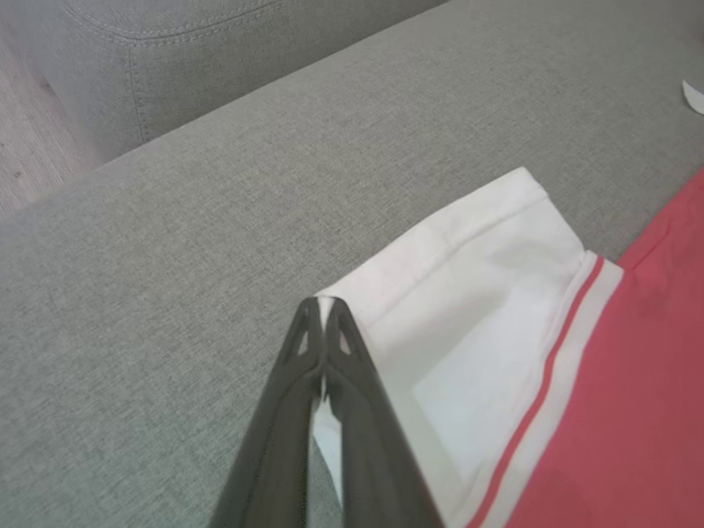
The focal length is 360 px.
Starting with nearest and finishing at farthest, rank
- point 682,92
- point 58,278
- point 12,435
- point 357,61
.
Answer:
point 12,435
point 58,278
point 357,61
point 682,92

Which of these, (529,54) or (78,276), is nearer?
(78,276)

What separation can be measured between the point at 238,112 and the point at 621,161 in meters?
0.237

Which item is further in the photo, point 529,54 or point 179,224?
point 529,54

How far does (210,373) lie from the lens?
0.458ft

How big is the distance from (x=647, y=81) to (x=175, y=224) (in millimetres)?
347

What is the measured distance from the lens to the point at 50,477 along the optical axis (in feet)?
0.378

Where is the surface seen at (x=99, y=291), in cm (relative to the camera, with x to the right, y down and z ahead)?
(-11.2, 1.2, 14.9)

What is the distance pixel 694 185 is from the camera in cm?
23.1

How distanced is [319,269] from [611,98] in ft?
0.802

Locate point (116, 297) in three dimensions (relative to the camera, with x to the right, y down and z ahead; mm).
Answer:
(-104, 15, 148)

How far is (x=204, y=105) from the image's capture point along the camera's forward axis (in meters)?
0.310

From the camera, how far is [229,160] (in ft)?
0.634

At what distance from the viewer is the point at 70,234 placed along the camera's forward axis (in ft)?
0.534

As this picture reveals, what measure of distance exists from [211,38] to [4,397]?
0.292m

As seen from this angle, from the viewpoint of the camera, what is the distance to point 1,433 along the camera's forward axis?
11.8 cm

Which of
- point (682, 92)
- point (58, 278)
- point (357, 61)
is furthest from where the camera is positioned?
point (682, 92)

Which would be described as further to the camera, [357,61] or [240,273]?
[357,61]

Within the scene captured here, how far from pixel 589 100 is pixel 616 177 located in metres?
0.066

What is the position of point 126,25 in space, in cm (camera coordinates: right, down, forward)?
(-17.2, -18.3, 26.0)

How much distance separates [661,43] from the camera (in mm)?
312

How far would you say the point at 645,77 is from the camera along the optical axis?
28.2 centimetres

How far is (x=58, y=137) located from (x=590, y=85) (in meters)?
0.751
